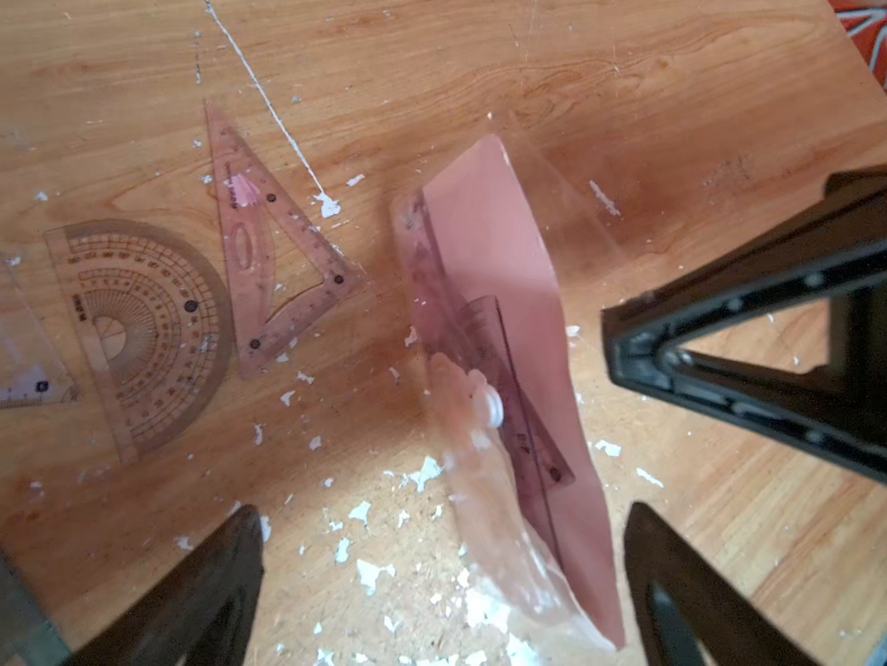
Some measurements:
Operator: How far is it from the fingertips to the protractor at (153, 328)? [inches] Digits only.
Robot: 6.0
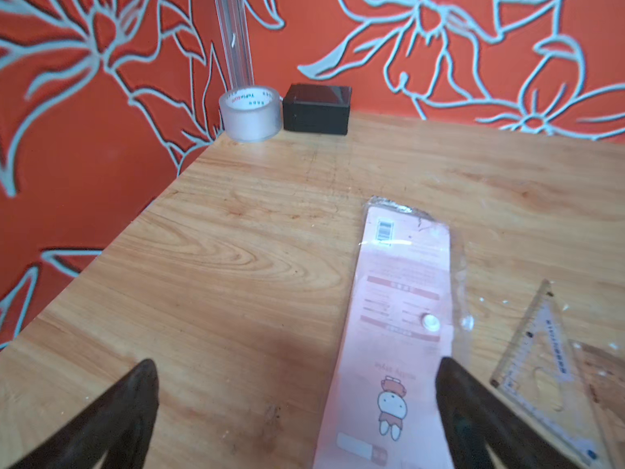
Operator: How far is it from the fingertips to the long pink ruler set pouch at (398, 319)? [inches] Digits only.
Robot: 5.8
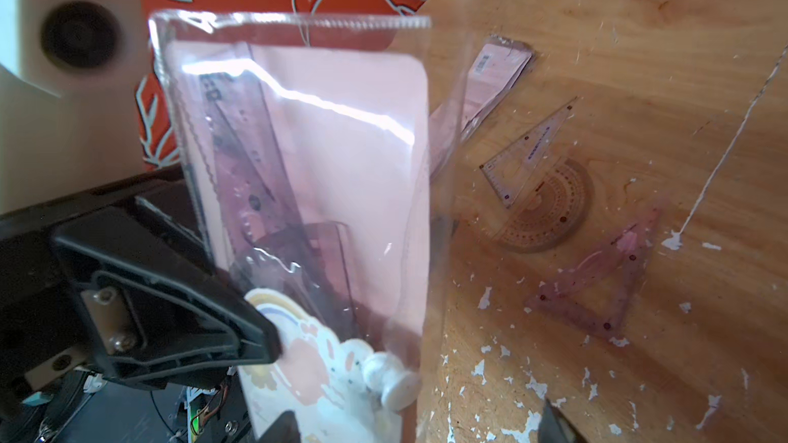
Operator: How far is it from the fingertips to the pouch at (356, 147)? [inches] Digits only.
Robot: 2.9
